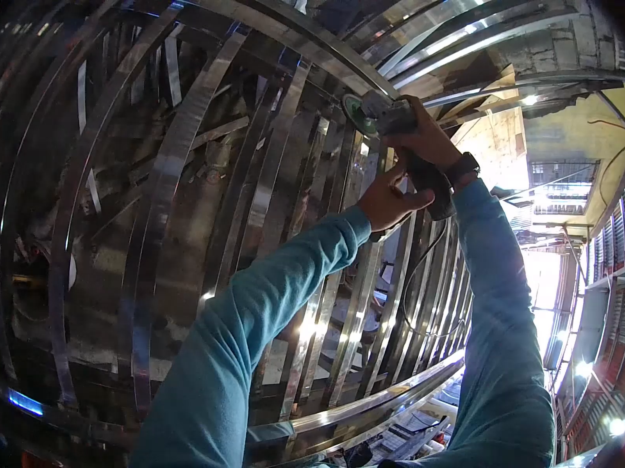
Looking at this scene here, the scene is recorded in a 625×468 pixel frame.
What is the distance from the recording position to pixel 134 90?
722 mm

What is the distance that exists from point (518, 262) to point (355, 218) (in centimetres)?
25.5

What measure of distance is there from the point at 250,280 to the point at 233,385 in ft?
0.38

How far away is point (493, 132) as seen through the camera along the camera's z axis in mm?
1537

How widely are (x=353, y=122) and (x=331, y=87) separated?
171mm

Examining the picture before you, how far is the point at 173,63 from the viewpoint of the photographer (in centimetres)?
69.6

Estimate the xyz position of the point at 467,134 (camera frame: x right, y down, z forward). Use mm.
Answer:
(1310, -840, 1588)

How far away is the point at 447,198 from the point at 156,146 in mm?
1133

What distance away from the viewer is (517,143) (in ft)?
5.49

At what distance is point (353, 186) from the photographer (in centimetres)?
50.1

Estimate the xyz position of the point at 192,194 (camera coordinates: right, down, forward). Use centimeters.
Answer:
(-56.3, -18.7, 102.2)

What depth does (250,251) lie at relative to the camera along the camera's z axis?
12.35 inches

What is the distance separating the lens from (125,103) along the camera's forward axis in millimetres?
721

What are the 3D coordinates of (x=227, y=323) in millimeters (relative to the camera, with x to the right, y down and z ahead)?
(-85, 90, 218)

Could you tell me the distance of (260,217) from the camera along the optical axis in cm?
32.6

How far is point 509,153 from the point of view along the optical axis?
1.81 m
